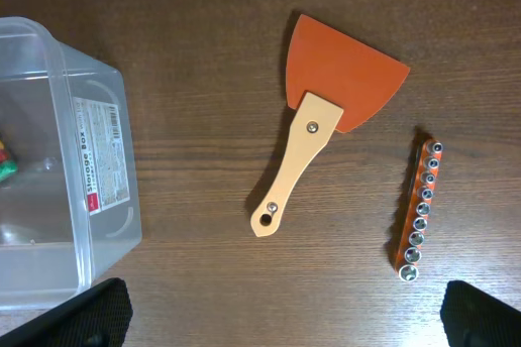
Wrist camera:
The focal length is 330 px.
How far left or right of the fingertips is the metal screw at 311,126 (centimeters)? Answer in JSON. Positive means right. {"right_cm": 2.3}
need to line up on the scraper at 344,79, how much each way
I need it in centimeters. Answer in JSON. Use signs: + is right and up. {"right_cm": 4.9, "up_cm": 3.2}
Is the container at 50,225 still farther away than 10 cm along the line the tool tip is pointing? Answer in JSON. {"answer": true}
